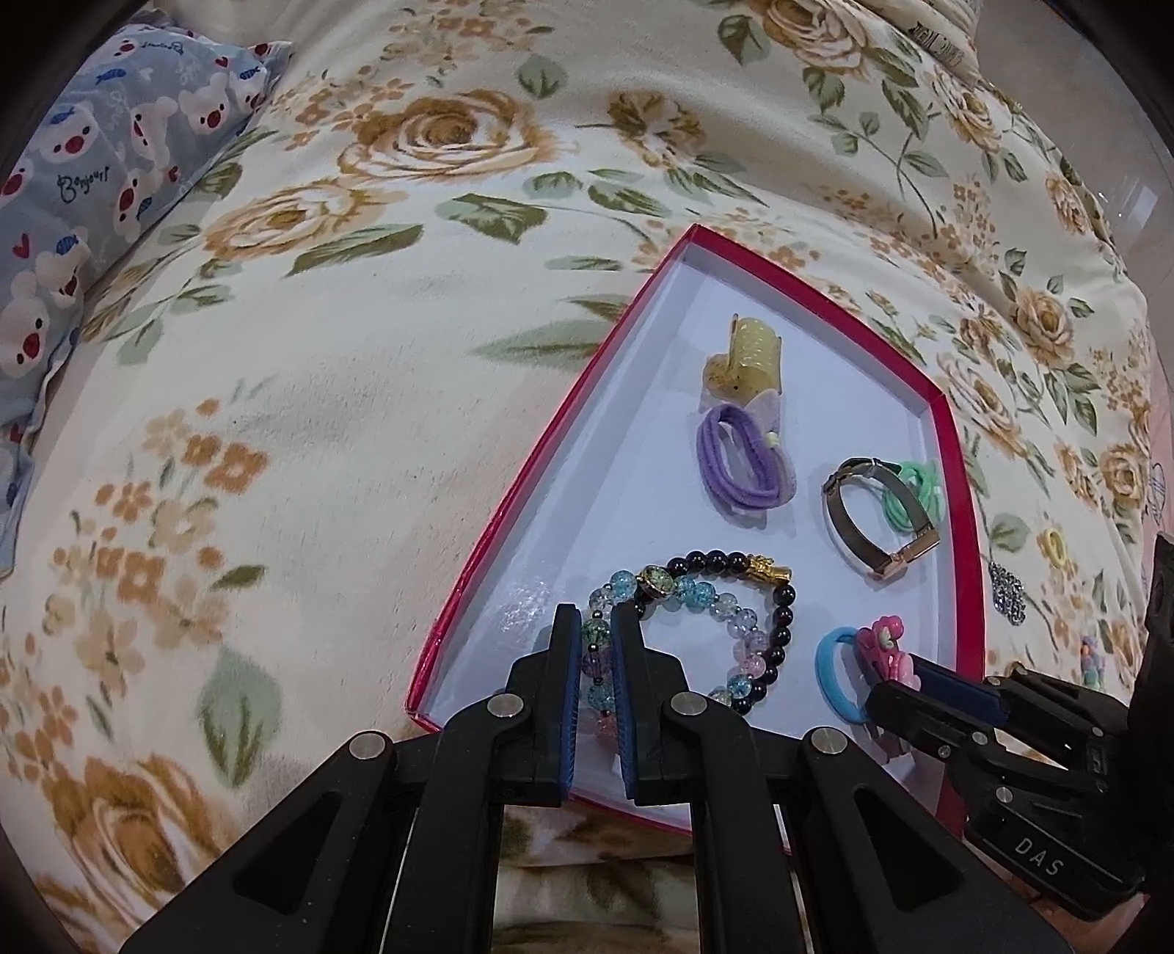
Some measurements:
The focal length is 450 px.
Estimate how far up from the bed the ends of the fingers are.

1.6 centimeters

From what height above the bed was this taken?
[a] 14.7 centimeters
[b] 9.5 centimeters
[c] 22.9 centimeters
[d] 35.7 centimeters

[a]

